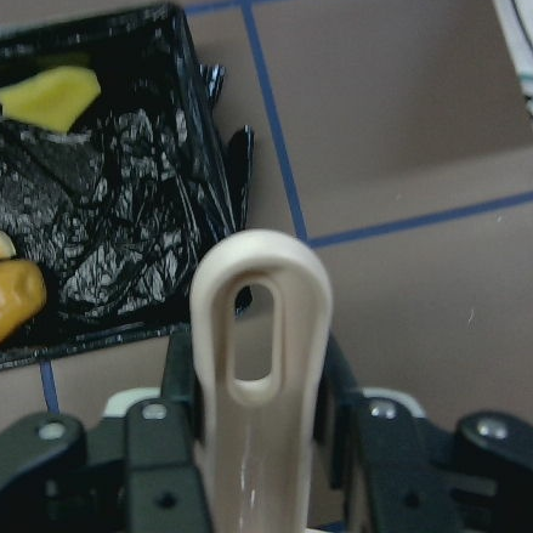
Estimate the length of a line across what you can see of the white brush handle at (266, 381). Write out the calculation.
Real span ≈ 2.8 cm
Edges: (199, 381), (318, 381)
Span in pixels = 318 − 199 = 119 px
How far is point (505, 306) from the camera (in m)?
0.480
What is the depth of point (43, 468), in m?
0.094
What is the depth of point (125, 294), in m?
0.481
